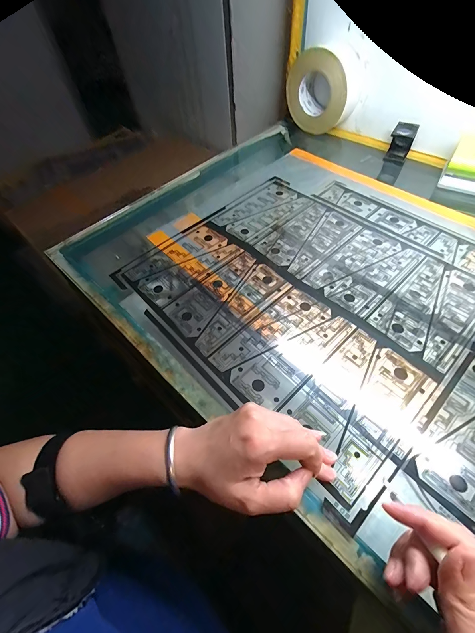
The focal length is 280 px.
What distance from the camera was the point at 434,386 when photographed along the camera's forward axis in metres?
0.289

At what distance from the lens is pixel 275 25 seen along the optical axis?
771 millimetres

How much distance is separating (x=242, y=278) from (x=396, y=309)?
20.0 cm

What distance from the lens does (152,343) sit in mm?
347

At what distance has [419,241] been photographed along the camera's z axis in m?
0.416

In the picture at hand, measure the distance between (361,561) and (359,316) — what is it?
23.6 centimetres

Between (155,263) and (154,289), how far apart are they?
0.159 feet

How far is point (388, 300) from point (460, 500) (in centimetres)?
21.2

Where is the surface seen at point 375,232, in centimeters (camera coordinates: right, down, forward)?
(21.2, -13.0, 43.3)

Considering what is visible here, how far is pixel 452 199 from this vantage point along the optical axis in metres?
0.510

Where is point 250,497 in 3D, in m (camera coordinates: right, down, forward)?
(0.010, 0.134, 0.209)

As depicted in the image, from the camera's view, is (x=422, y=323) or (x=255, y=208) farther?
(x=255, y=208)

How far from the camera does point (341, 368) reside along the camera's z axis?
0.306 meters

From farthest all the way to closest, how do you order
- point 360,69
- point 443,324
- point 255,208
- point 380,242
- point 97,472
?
point 360,69 → point 255,208 → point 380,242 → point 443,324 → point 97,472

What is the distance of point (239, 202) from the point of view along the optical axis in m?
0.496

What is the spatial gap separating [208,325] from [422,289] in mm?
280

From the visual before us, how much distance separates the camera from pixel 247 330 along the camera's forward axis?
341 mm

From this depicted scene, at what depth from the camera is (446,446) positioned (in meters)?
0.257

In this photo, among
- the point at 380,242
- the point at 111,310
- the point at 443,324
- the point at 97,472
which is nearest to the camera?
the point at 97,472

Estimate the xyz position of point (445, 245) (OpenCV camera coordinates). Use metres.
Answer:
(0.301, -0.103, 0.407)

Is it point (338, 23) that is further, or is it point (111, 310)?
point (338, 23)

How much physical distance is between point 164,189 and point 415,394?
51.8 centimetres

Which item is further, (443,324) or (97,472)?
(443,324)
